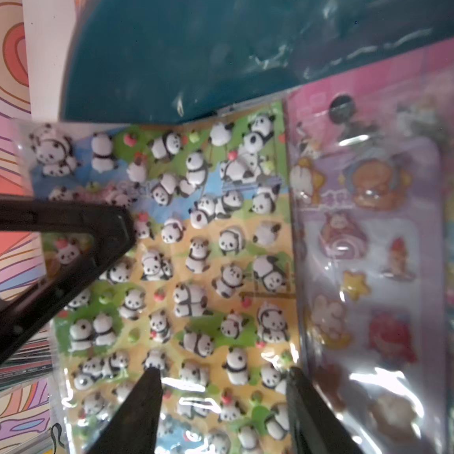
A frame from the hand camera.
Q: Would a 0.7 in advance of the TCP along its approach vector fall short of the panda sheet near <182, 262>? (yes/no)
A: Yes
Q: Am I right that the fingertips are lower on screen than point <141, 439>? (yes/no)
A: No.
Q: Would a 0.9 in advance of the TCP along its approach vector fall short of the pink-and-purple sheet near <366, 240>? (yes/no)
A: No
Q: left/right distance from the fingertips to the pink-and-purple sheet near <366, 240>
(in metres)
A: Probably 0.046 m right.
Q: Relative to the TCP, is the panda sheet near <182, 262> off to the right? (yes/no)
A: No
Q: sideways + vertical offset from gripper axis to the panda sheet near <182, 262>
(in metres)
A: Shift 0.017 m left and 0.027 m up.
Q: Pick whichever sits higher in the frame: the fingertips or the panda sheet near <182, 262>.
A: In the frame, the panda sheet near <182, 262> appears higher than the fingertips.
